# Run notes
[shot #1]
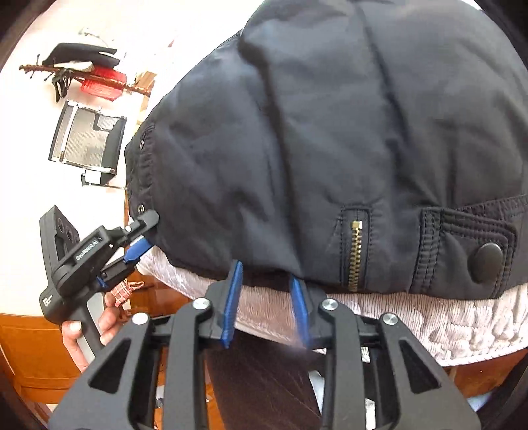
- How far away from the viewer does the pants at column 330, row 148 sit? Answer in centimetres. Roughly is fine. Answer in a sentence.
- The photo places the pants at column 330, row 148 at a depth of 10 cm.
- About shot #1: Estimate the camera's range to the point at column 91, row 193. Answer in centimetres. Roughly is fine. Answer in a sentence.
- The point at column 91, row 193 sits 127 cm from the camera.
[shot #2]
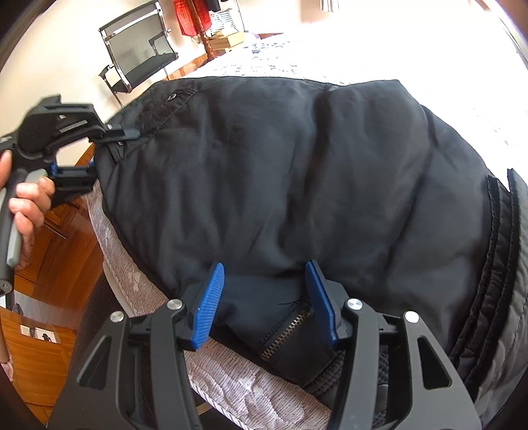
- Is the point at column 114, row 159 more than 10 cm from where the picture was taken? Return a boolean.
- true
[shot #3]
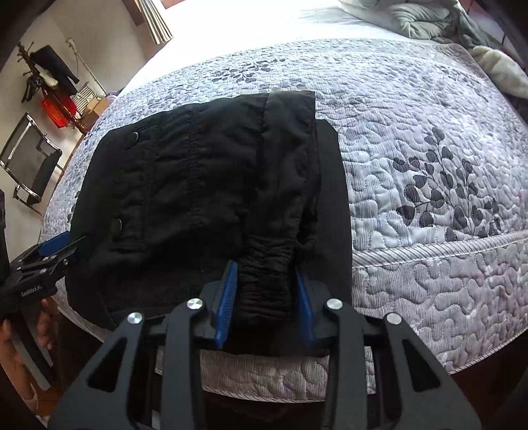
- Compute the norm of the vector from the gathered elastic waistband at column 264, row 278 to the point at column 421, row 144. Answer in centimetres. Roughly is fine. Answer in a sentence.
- A straight line from the gathered elastic waistband at column 264, row 278 to the point at column 421, row 144 would be 25 cm long.
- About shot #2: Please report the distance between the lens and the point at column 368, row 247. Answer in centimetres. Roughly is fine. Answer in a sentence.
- By my estimate, the point at column 368, row 247 is 11 cm from the camera.
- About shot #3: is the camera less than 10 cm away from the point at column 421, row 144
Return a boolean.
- false
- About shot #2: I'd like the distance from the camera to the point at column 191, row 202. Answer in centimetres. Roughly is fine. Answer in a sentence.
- Looking through the camera, the point at column 191, row 202 is about 14 cm away.
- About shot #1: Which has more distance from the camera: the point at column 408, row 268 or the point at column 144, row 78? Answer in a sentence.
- For the point at column 144, row 78 versus the point at column 408, row 268, the deeper object is the point at column 144, row 78.
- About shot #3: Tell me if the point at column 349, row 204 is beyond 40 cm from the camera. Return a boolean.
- false
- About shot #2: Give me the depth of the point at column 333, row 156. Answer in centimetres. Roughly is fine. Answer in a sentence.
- Seen from the camera, the point at column 333, row 156 lies at a depth of 13 cm.
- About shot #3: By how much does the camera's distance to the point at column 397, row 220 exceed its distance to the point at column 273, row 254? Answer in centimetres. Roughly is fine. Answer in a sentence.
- The front-to-back separation from the point at column 273, row 254 back to the point at column 397, row 220 is 5 cm.
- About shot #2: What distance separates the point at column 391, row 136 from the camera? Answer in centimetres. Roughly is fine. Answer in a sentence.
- The point at column 391, row 136 lies at roughly 12 cm from the camera.
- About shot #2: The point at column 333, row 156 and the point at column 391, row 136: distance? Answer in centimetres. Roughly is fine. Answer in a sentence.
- The segment joining the point at column 333, row 156 and the point at column 391, row 136 has a length of 5 cm.
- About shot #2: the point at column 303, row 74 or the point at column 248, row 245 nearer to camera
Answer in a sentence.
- For the point at column 303, row 74 versus the point at column 248, row 245, closer to the camera is the point at column 248, row 245.
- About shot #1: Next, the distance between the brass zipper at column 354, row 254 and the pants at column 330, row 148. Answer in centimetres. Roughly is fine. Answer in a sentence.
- The vector from the brass zipper at column 354, row 254 to the pants at column 330, row 148 has a length of 6 cm.
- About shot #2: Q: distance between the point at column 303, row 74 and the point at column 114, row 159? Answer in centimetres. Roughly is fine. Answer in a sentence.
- The vector from the point at column 303, row 74 to the point at column 114, row 159 has a length of 30 cm.
